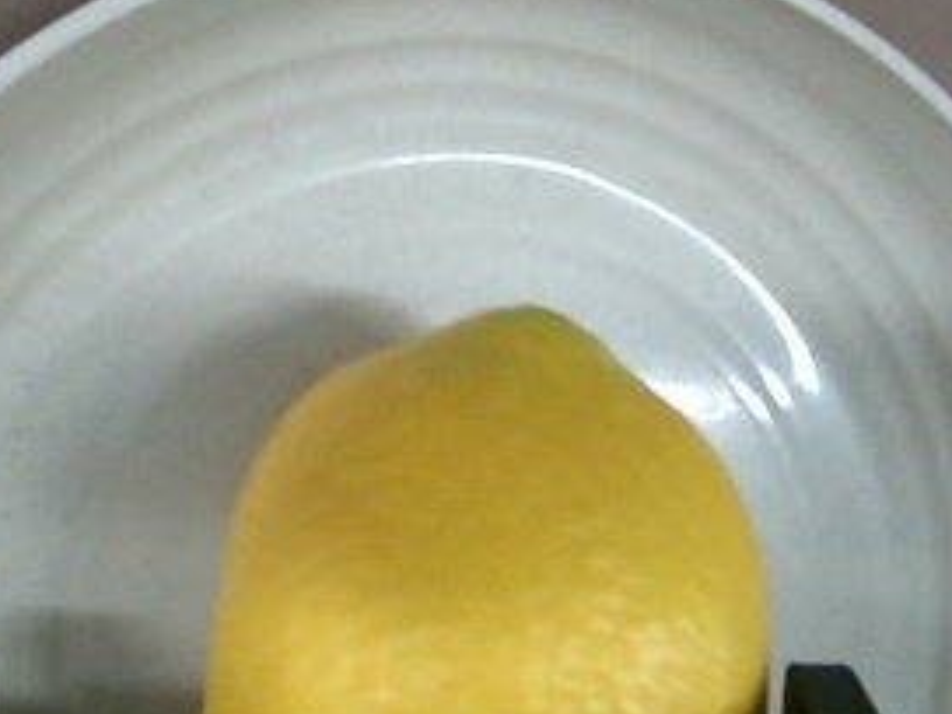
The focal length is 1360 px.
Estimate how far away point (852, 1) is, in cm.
20.8
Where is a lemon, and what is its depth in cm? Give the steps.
Position in the image: (495, 638)
Edge pixels: (211, 673), (764, 673)
Size in the image = 764 − 211 = 553 px
True size ≈ 5.5 cm
Depth = focal length × true size ÷ size in the image = 1360 × 5.5 ÷ 553 = 13.5 cm
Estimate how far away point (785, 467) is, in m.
0.194
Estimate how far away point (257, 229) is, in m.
0.170
